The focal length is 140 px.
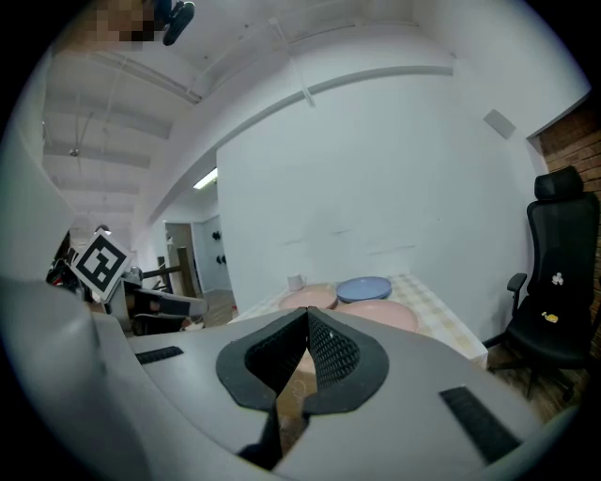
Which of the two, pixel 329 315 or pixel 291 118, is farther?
pixel 291 118

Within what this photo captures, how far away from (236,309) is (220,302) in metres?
2.37

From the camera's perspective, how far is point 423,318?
0.986ft

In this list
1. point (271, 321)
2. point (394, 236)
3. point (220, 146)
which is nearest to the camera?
point (271, 321)

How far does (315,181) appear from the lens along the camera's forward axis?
32.99 inches

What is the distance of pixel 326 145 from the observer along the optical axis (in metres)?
0.80

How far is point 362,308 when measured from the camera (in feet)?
1.40

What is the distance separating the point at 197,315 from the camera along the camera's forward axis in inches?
6.38

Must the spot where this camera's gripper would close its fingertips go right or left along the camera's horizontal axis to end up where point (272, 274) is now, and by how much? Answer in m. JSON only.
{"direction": "left", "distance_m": 0.229}

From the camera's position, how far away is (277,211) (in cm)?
94.8

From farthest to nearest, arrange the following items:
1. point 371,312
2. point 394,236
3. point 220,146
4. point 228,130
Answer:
point 220,146 → point 228,130 → point 394,236 → point 371,312

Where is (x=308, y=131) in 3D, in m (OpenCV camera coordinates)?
(0.019, -0.741, 0.834)

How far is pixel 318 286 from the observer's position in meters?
0.81

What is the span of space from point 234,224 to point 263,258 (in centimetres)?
40.4

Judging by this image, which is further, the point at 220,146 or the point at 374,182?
the point at 220,146

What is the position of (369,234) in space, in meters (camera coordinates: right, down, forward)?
(0.351, -0.026, 0.741)

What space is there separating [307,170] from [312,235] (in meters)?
0.42

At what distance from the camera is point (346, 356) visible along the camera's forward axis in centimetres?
6.3

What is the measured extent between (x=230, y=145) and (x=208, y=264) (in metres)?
4.35

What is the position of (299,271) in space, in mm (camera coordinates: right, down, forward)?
(-43, 214, 908)

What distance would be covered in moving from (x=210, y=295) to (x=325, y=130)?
15.671ft

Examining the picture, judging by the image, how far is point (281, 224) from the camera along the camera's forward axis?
0.94 m

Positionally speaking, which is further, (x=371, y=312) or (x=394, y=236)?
(x=394, y=236)

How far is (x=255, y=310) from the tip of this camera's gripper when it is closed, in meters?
0.62

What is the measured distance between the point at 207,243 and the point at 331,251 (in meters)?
4.79

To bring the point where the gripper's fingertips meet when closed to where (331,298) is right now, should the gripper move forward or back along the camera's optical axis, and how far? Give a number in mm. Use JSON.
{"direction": "forward", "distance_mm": 454}

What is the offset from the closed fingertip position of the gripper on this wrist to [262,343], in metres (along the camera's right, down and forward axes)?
(-0.016, 0.002, -0.043)
